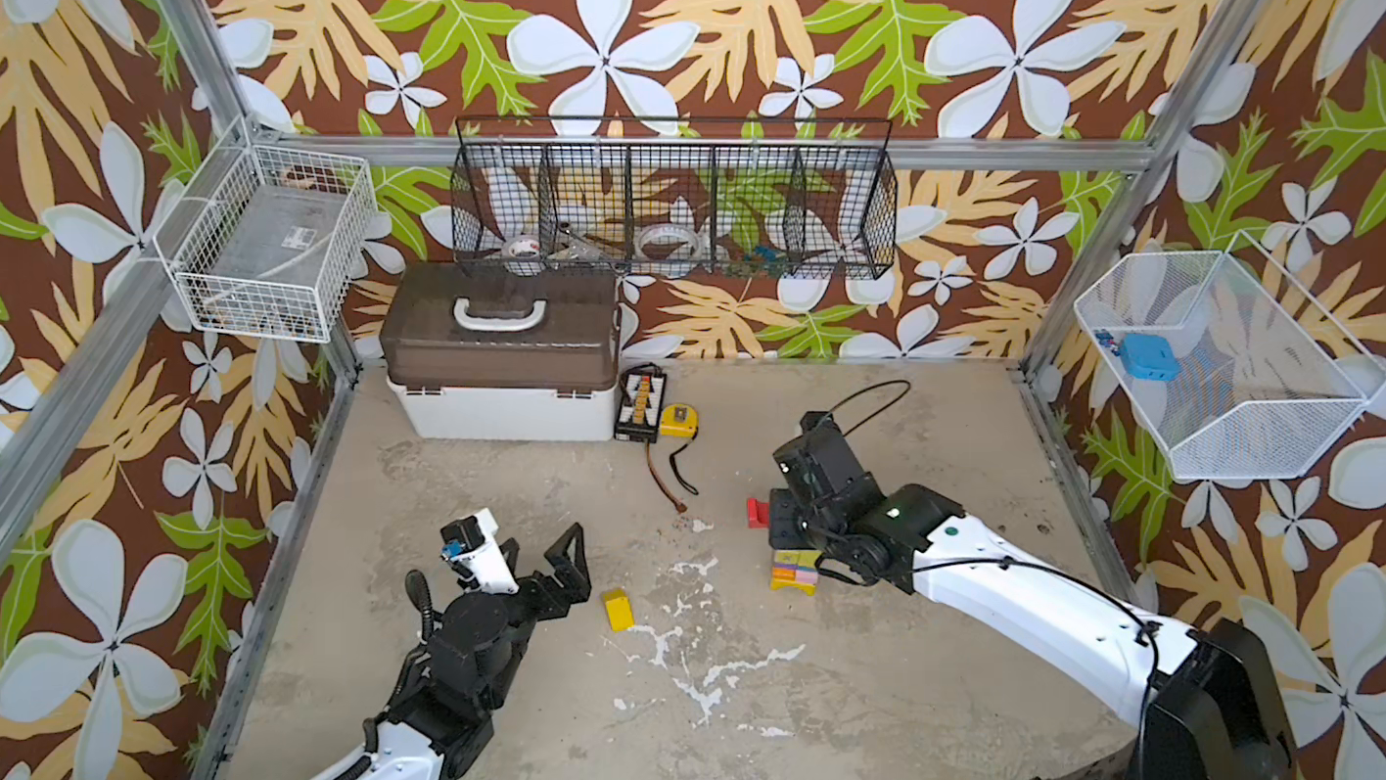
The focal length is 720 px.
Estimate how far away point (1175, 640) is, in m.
0.456
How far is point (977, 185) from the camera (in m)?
1.006
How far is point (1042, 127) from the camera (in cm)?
94.4
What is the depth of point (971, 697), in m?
0.878
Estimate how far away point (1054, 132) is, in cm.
94.5
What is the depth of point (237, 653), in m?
0.952
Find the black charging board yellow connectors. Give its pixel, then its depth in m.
(640, 399), 1.163 m
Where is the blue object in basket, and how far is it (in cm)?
(1146, 355), 87.1 cm
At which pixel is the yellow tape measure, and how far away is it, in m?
(678, 419), 1.129 m
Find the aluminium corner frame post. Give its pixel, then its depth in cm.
(1204, 97), 87.5 cm
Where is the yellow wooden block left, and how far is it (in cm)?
(619, 605), 93.2 cm
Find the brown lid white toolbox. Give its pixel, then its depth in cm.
(485, 353), 97.3 cm
